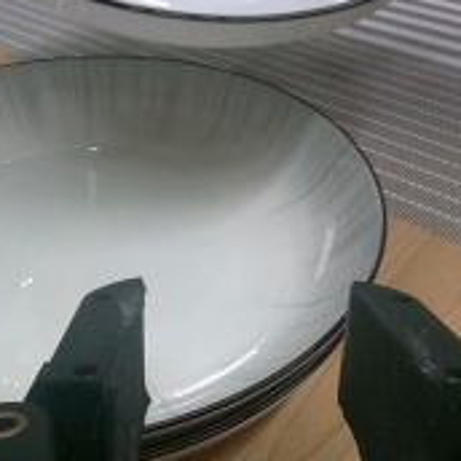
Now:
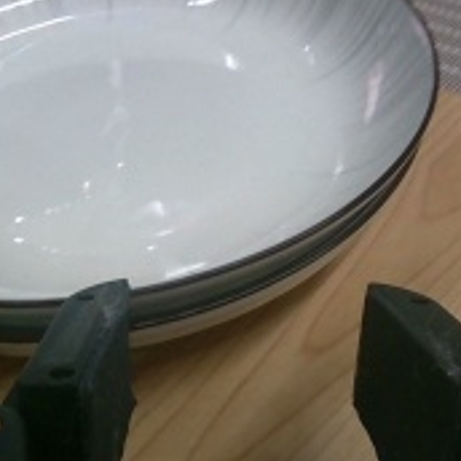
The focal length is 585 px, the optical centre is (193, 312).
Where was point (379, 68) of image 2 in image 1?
[334, 207]
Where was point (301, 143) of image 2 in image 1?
[264, 271]
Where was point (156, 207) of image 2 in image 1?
hidden
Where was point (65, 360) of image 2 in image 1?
on the gripper
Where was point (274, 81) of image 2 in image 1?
[240, 208]
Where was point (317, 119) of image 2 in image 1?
[279, 248]
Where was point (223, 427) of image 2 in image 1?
out of view
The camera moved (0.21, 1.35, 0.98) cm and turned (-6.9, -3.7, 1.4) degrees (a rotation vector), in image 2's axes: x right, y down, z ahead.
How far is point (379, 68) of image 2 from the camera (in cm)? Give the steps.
In image 1: (334, 207)
Lens distortion: small
With the camera's turn undone = (334, 207) rotated by (6.9, 3.7, -1.4) degrees = (376, 126)
Disparity in y = 126 − 68 = 58 px
Pixels from centre = 126 − 312 = -186 px
Depth = (focal length × move down − pixels from centre × move ahead) / disparity = (585 × 1.35 − (-186) × 0.98) / 58 = (789.75 − (-182.28)) / 58 = 972.03 / 58 = 16.8 cm
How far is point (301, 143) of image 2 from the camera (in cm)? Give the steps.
In image 1: (264, 271)
Lens distortion: small
With the camera's turn undone = (264, 271) rotated by (6.9, 3.7, -1.4) degrees = (302, 196)
Disparity in y = 196 − 143 = 53 px
Pixels from centre = 196 − 312 = -116 px
Depth = (focal length × move down − pixels from centre × move ahead) / disparity = (585 × 1.35 − (-116) × 0.98) / 53 = (789.75 − (-113.68)) / 53 = 903.43 / 53 = 17.0 cm
